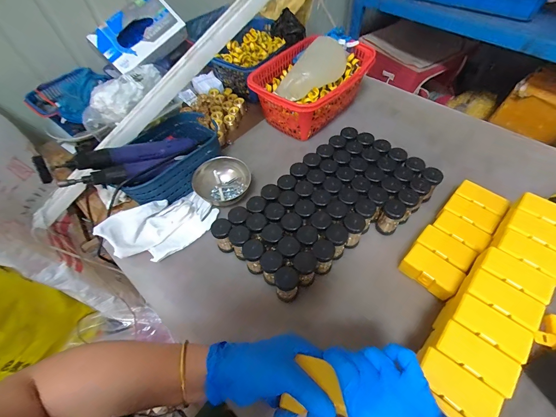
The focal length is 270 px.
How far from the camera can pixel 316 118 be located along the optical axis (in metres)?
0.599

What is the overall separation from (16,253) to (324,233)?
61.9 centimetres

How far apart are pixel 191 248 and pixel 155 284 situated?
0.087 m

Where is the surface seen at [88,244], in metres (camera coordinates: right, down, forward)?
(-0.408, 0.077, 0.586)

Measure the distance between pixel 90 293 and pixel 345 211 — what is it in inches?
26.73

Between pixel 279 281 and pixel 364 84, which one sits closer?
pixel 279 281

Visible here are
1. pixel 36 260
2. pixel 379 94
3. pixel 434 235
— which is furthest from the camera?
pixel 379 94

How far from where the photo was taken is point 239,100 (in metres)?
0.710

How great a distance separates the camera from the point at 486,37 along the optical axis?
1.047 m

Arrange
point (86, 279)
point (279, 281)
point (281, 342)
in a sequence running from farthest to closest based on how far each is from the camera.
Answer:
point (86, 279) > point (279, 281) > point (281, 342)

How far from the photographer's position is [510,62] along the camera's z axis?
123.1cm

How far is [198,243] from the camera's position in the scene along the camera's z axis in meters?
0.508

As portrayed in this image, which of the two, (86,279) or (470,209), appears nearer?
(470,209)

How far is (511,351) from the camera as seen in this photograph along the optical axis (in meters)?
0.313

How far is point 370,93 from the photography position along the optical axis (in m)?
0.756

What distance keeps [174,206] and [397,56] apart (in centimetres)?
134.0

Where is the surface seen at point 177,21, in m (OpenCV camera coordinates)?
(-0.273, -0.507, 0.739)

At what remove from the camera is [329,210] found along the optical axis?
1.512 feet

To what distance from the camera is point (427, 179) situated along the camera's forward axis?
479 mm

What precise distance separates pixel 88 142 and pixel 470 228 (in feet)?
2.740

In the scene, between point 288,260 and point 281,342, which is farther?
point 288,260

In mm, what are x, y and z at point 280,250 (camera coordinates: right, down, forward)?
(4, 65, 423)

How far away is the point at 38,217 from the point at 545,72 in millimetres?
1760
